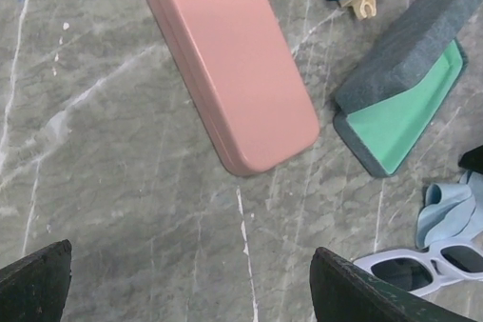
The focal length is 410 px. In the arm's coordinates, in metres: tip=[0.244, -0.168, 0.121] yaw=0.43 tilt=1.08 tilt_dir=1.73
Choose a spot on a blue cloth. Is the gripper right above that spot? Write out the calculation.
Blue cloth: at (457, 214)
Where the gripper would land: (116, 253)
Error right in the image ≈ 0.289 m
Error up in the image ≈ 0.036 m
Image right, in the arm's axes = (cos(yaw), sin(yaw)) = (cos(0.43), sin(0.43)) = (0.909, 0.417)
Image up, in the arm's axes = (-sin(yaw), cos(yaw)) = (-0.417, 0.909)
Move = error right * image right + error up * image up = 0.289 * (0.909, 0.417) + 0.036 * (-0.417, 0.909) = (0.248, 0.153) m
Goal = tip + move = (0.244, -0.168) + (0.248, 0.153) = (0.492, -0.015) m
Length of the move = sqrt(0.248^2 + 0.153^2) = 0.291 m
Lined up (within 0.02 m)? 0.291 >= 0.02, so no
